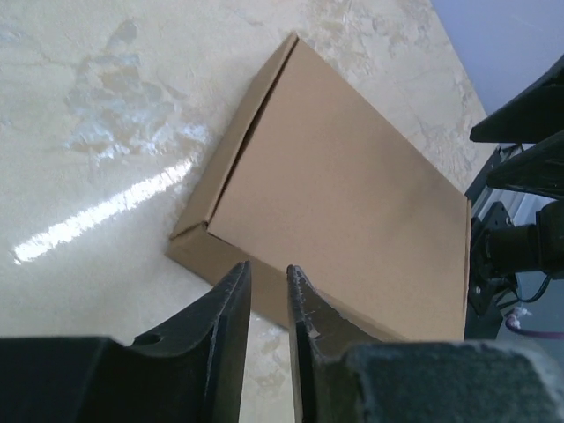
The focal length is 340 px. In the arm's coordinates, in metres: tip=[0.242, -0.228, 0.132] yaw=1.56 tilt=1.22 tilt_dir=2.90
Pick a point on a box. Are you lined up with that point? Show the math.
Box: at (312, 184)
Going straight down, the gripper lands at: (184, 291)
Gap right in the image ≈ 0.064 m
Gap up in the image ≈ 0.072 m
Image right, in the arm's axes = (cos(yaw), sin(yaw)) = (cos(1.56), sin(1.56)) = (0.011, 1.000)
Image up, in the arm's axes = (-sin(yaw), cos(yaw)) = (-1.000, 0.011)
Move = gap right · image right + gap up · image up = 0.064 · (0.011, 1.000) + 0.072 · (-1.000, 0.011) = (-0.071, 0.065) m
Goal = tip + move = (0.242, -0.228) + (-0.071, 0.065) = (0.171, -0.163) m
Length of the move = √((-0.071)² + 0.065²) = 0.096 m
Lined up (within 0.02 m)? 0.096 ≥ 0.02, so no
